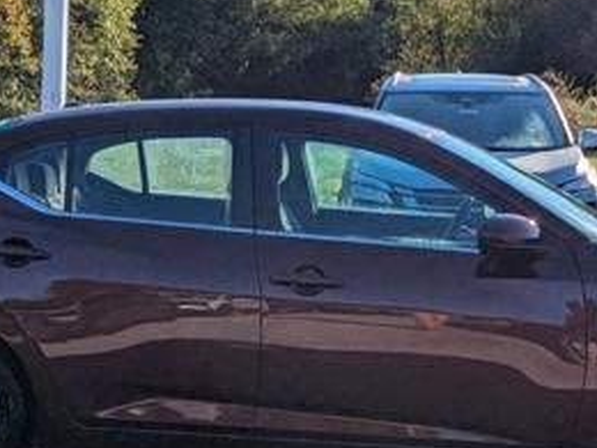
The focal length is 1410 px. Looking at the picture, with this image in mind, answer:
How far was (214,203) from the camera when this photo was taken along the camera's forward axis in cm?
541

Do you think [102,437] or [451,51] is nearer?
[102,437]

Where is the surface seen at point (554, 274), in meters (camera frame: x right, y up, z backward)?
(0.94, -0.19, -5.15)

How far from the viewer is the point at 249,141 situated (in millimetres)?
5459

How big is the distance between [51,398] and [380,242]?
1.39 metres

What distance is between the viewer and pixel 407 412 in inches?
204

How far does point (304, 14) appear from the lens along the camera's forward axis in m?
55.2

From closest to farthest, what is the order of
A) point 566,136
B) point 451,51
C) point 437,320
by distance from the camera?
point 437,320
point 566,136
point 451,51

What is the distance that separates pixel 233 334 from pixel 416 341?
27.0 inches

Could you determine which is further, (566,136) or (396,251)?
(566,136)

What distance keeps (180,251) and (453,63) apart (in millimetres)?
47168

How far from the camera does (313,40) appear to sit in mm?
55320

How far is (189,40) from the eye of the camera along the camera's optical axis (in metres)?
55.8

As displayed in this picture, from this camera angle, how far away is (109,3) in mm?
46463

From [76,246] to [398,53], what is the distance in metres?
49.1

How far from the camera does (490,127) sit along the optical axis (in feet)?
38.0

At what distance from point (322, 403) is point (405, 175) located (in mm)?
924

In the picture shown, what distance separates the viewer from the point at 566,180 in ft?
34.8

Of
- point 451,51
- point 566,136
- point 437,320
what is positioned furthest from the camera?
point 451,51

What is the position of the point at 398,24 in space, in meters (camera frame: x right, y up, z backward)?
(3.81, 7.61, -53.63)

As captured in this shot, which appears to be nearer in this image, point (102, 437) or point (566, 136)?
point (102, 437)

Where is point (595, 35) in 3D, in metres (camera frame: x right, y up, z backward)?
(9.98, 6.31, -47.00)

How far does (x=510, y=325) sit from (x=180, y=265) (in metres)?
1.25
